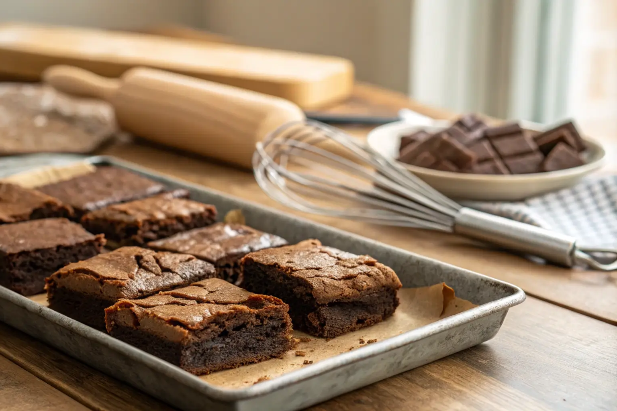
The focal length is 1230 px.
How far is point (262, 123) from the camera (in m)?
1.035
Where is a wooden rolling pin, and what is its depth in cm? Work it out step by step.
Location: (182, 109)
Edges: (44, 79), (303, 118)
Span in pixels = sqrt((303 - 44)^2 + (118 - 79)^2) = 262 px
True span ≈ 23.4 cm
Depth = focal length * true span / span in pixels = 1230 * 23.4 / 262 = 109.9 cm
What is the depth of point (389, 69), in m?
1.698
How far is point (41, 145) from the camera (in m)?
1.104
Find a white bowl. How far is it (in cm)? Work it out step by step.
Location: (485, 182)
Edges: (369, 145), (597, 169)
Span in pixels = sqrt((597 - 369)^2 + (169 - 145)^2) = 229 px
True span ≈ 17.2 cm
Depth = focal length * true span / span in pixels = 1230 * 17.2 / 229 = 92.4 cm
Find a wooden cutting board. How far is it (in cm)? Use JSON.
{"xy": [155, 52], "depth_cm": 131.8}
